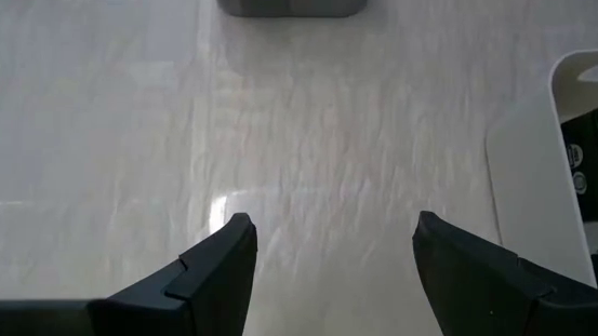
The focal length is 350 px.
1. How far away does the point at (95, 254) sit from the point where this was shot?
I'd estimate 24.0 centimeters.
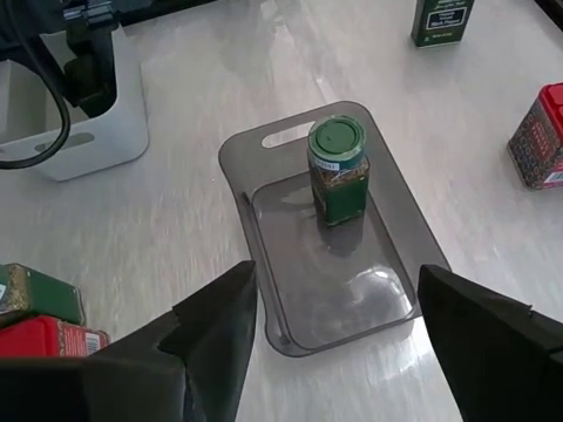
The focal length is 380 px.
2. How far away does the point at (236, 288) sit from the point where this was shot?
I'd estimate 8.7 centimeters.
